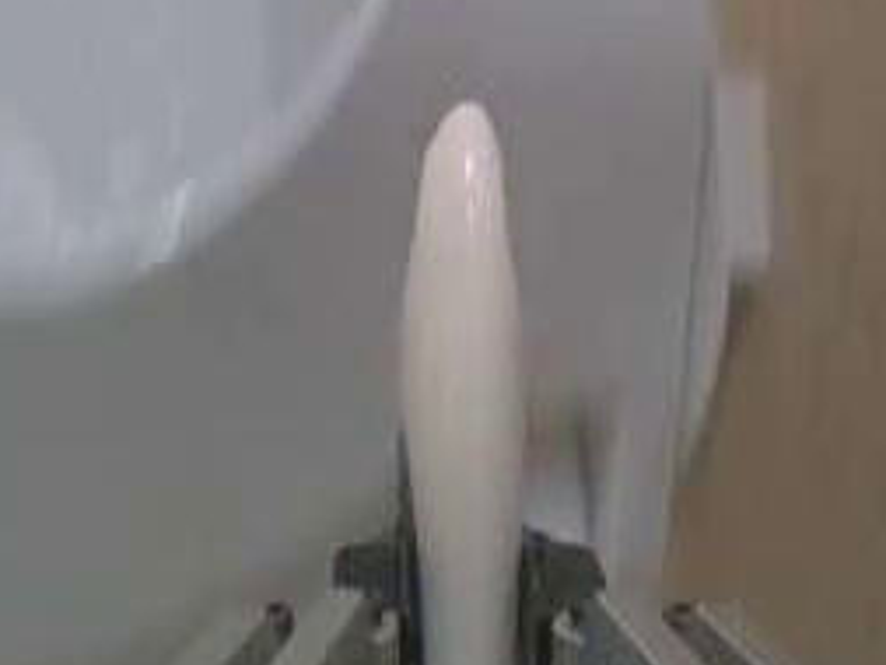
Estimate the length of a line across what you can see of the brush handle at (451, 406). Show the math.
Real span ≈ 1.9 cm
Edge pixels: (401, 409), (523, 404)
Apparent span = √((523 - 401)² + (409 - 404)²) = 122 px
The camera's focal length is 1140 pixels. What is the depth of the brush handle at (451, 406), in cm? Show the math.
Depth = focal length × real span / apparent span = 1140 × 1.9 / 122 = 17.8 cm
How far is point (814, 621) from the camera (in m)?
0.689
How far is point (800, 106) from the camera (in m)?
0.672
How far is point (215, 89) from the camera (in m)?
0.305
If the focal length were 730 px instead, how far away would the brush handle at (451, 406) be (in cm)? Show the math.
Depth = focal length × real span / apparent span = 730 × 1.9 / 122 = 11.4 cm
